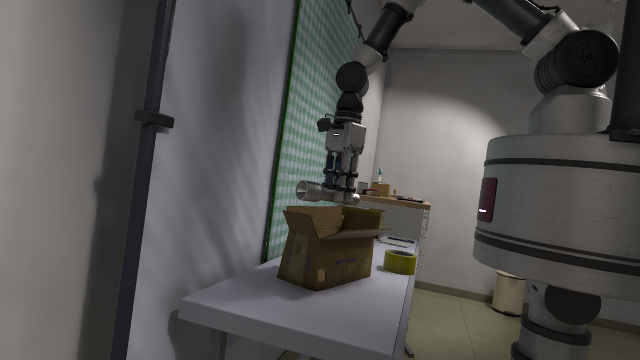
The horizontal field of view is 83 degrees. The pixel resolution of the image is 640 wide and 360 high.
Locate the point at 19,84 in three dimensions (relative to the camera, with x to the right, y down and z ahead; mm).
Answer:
(-448, -142, 537)

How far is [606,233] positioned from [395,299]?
0.421 meters

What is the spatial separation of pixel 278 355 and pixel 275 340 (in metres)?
1.344

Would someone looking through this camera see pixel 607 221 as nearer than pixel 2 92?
No

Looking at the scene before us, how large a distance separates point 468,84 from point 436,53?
18.41 inches

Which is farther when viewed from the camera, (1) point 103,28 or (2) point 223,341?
(2) point 223,341

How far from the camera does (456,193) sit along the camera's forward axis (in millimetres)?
3655

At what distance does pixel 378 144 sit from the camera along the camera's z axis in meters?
3.899

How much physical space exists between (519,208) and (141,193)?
65.0 centimetres

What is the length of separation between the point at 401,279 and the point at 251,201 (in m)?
0.470

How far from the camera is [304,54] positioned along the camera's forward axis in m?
1.136

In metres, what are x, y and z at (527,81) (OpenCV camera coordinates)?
(2.021, -0.959, 3.506)

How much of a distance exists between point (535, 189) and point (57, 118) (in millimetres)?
824

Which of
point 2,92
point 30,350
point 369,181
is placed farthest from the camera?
point 369,181

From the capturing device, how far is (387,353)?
1.797ft

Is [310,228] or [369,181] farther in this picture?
[369,181]

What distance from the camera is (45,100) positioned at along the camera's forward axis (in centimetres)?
57.5

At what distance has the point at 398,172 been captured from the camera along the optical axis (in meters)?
3.828

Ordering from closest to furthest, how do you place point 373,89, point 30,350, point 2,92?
point 2,92, point 30,350, point 373,89

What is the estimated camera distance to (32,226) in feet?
1.907

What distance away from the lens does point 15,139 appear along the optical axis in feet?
1.776

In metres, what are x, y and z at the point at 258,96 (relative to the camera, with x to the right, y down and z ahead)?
(-0.156, -0.212, 0.915)

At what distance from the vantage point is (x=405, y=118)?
3.827m
